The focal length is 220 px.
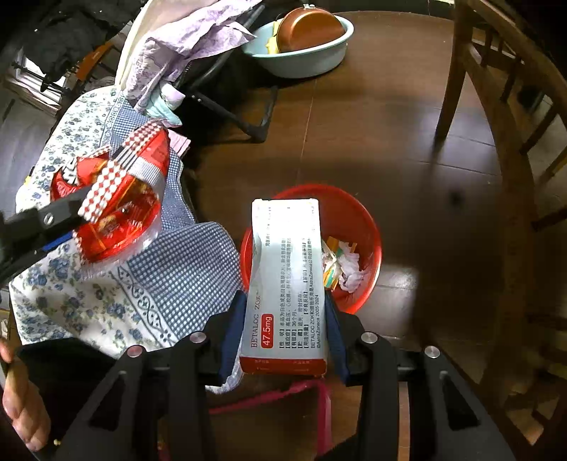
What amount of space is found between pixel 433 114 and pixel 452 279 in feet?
1.439

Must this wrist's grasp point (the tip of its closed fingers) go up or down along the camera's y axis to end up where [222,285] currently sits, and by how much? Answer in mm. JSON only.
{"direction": "down", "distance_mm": 29}

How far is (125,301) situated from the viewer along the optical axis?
0.177 m

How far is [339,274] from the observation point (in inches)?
16.02

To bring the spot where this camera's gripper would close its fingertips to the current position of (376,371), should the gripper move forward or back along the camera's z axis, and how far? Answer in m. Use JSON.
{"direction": "back", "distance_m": 0.073}

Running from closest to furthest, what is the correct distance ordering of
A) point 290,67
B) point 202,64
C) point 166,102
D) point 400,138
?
point 202,64
point 166,102
point 400,138
point 290,67

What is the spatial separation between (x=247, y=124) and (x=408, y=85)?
51.1 centimetres

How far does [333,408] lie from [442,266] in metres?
0.393

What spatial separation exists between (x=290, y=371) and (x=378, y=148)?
1.726ft

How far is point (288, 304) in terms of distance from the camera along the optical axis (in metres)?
0.111

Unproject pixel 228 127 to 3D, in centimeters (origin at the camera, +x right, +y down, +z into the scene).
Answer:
(-20.1, -40.4, 68.1)

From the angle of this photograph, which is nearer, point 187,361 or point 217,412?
point 187,361

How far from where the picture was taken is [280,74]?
588 mm

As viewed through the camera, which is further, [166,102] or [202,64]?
[166,102]

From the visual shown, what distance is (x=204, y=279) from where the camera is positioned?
0.294m

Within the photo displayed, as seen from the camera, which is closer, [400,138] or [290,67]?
[400,138]

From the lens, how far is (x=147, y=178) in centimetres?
7.6

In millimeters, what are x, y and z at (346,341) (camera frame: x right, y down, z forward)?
(24, 38, 76)

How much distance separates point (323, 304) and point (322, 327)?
0.012 m

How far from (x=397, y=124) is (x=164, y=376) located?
631 mm

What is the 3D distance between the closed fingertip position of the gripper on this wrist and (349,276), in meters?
0.289

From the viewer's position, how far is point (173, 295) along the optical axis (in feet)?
0.763

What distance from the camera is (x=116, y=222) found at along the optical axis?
101 mm

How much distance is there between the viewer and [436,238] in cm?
38.2

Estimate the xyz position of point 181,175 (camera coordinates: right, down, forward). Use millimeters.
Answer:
(-273, -176, 513)

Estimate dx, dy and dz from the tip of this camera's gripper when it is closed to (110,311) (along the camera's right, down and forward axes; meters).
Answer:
(-0.175, 0.033, 0.028)

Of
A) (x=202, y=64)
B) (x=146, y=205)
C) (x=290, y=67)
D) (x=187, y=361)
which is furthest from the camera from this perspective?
(x=290, y=67)
